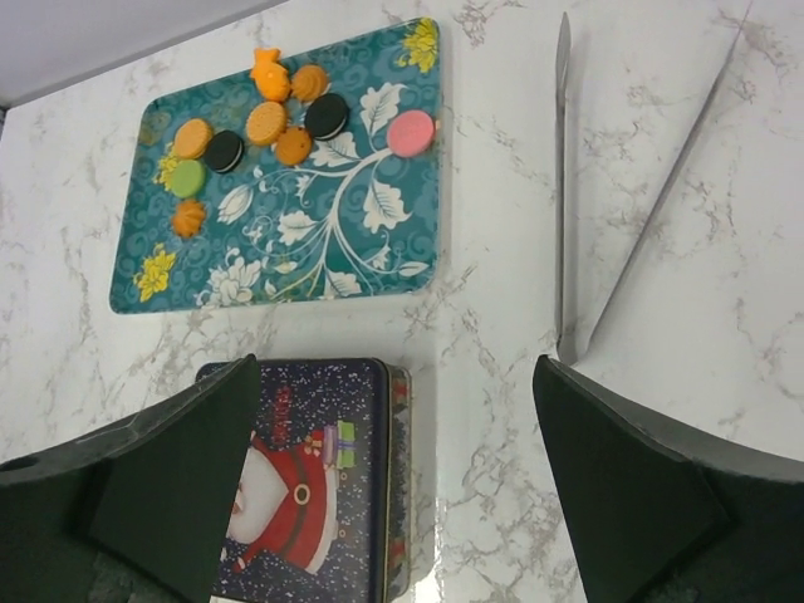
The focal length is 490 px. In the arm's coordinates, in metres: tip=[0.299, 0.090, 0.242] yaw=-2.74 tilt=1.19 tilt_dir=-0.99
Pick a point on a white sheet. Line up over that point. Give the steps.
White sheet: pixel (653, 189)
Spot straight below the gripper: (523, 415)
Offset right in the image ≈ 0.107 m
Offset up in the image ≈ 0.157 m
Image right, in the arm's axes = (cos(yaw), sin(yaw)) = (cos(-2.74), sin(-2.74)) = (-0.920, -0.391)
Image up, in the arm's axes = (-sin(yaw), cos(yaw)) = (0.391, -0.920)
Move = offset right × image right + offset up × image up = 0.107 × (-0.920, -0.391) + 0.157 × (0.391, -0.920) = (-0.037, -0.186) m
Goal = tip + move = (0.299, 0.090) + (-0.037, -0.186) = (0.262, -0.096) m
Distance to move = √((-0.037)² + (-0.186)²) = 0.190 m
Lined up before the move (within 0.02 m)? 0.190 ≥ 0.02, so no
